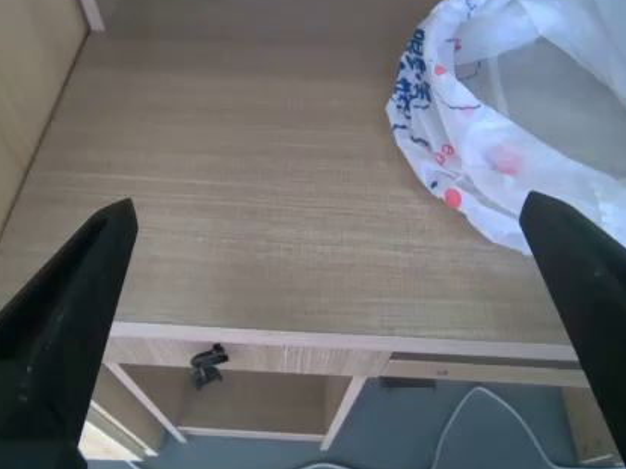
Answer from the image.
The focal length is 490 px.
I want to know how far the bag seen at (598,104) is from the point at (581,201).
Approximately 22.6 cm.

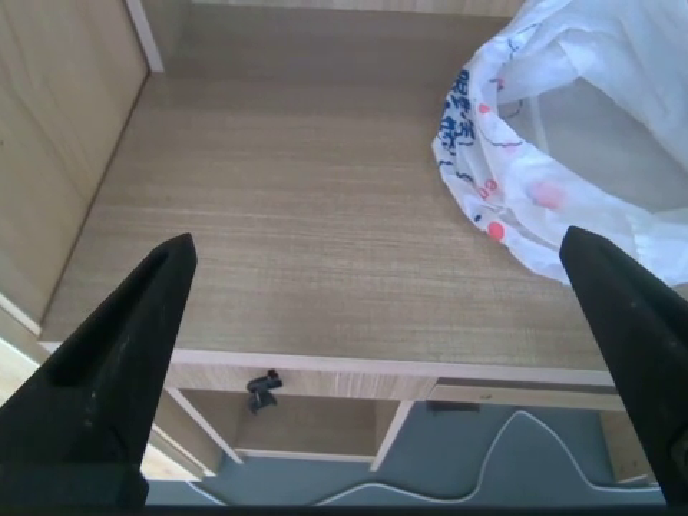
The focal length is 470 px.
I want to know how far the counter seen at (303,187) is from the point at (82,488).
Approximately 39.2 cm.

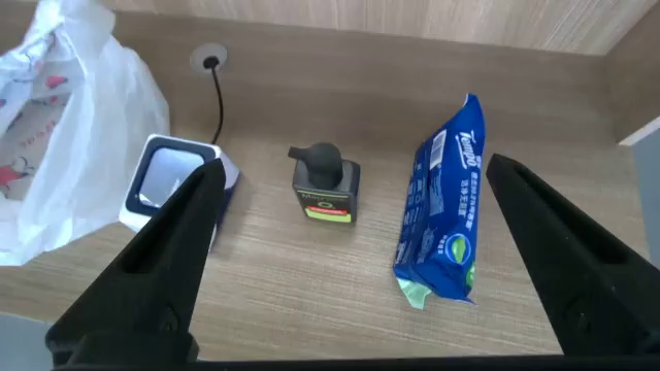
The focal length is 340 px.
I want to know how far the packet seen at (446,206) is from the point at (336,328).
Approximately 17.5 cm.

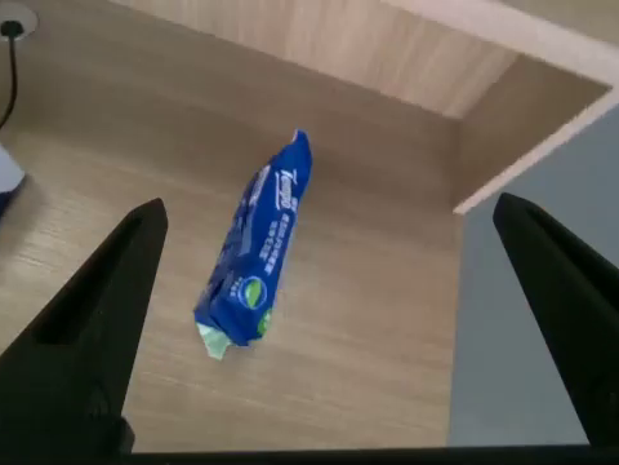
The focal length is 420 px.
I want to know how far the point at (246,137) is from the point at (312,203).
Approximately 11.2 cm.

